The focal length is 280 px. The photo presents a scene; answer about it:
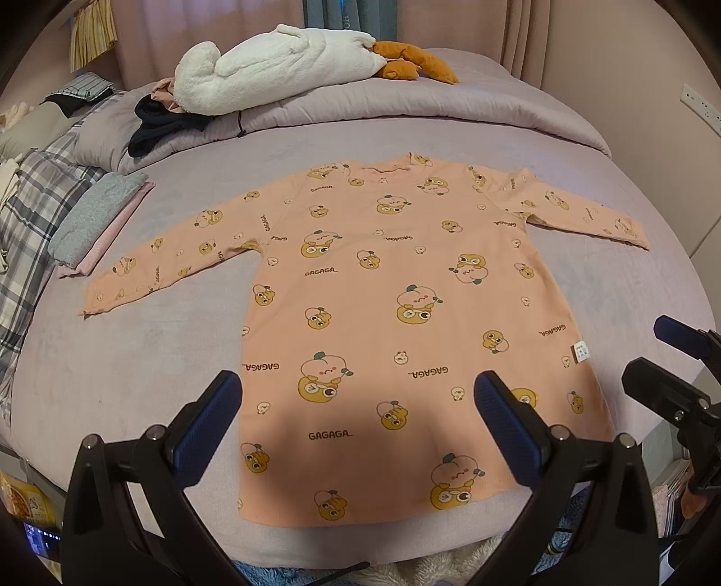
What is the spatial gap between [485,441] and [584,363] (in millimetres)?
136

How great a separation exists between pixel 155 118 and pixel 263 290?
562mm

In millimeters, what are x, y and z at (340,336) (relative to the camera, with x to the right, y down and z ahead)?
(-17, 35, 234)

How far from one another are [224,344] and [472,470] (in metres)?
0.23

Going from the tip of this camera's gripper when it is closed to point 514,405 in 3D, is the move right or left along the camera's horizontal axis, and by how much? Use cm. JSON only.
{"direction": "right", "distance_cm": 4.9}

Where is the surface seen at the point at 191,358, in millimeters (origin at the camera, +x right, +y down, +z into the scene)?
(-160, 59, 224)

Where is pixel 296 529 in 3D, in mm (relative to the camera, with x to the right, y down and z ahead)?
(-46, 168, 143)

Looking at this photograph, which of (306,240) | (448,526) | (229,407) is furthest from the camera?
(306,240)

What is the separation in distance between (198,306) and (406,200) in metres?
0.28

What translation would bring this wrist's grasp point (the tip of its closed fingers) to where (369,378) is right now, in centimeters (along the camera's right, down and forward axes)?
(0.7, 3.0, 8.1)

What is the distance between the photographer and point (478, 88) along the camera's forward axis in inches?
20.05

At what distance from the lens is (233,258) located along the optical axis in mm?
294

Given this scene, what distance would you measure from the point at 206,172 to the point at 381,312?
16.77 inches

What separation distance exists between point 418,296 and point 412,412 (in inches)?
4.16

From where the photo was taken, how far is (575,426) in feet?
0.56

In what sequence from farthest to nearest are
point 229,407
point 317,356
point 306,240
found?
point 306,240 → point 317,356 → point 229,407

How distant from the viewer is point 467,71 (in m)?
0.67

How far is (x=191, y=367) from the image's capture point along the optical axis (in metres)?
0.22

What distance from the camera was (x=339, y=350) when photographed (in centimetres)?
22.6

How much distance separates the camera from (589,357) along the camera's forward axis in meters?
0.20

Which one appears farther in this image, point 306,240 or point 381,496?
point 306,240

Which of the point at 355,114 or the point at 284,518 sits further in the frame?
the point at 355,114

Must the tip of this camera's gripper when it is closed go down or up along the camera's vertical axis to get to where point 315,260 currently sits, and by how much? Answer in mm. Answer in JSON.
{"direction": "up", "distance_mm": 70}

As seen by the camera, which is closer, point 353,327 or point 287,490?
point 287,490

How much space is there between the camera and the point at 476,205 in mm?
333

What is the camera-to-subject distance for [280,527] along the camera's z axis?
0.469ft

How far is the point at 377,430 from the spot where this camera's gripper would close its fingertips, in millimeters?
87
